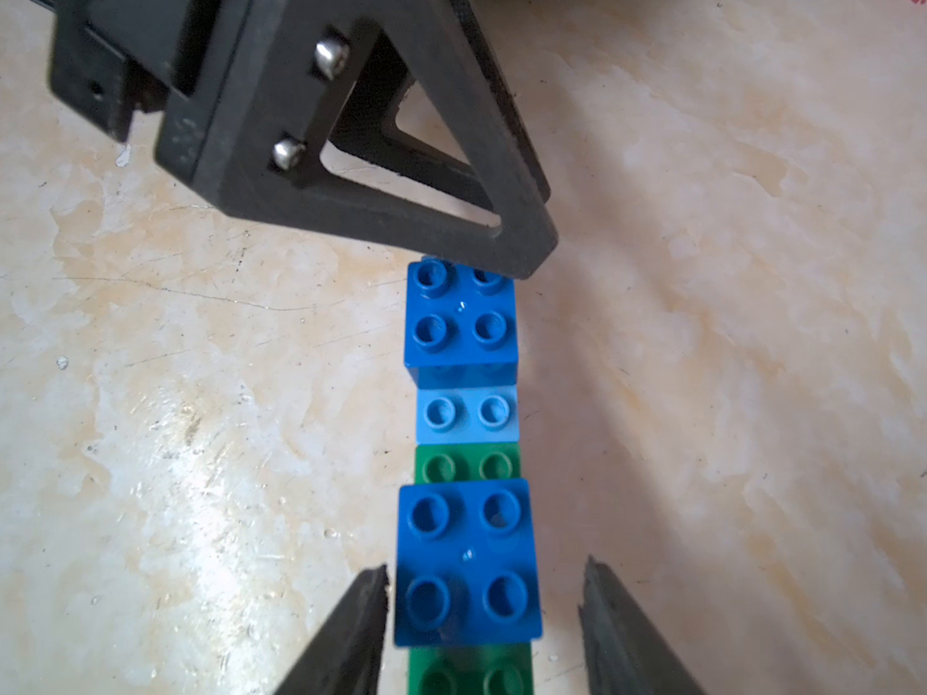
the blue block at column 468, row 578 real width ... 3.1 centimetres.
